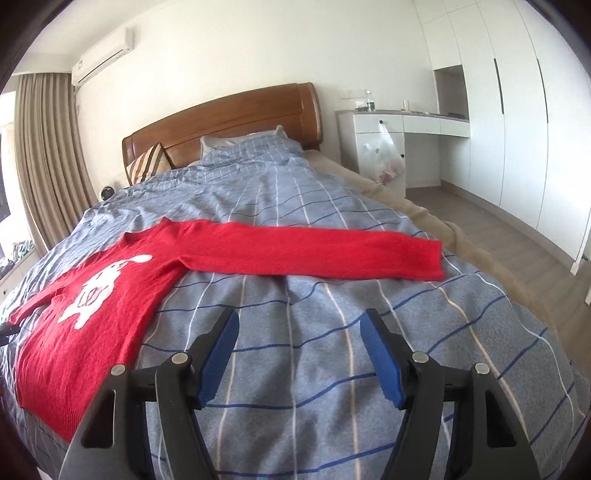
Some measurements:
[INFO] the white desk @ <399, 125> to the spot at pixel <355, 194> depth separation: 0.96 m
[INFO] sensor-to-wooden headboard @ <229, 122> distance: 1.56 m
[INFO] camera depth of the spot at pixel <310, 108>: 1.57 m
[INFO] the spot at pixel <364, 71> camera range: 1.51 m
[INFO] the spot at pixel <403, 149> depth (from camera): 1.47 m
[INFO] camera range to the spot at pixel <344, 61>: 1.45 m
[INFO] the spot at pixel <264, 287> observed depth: 0.24 m
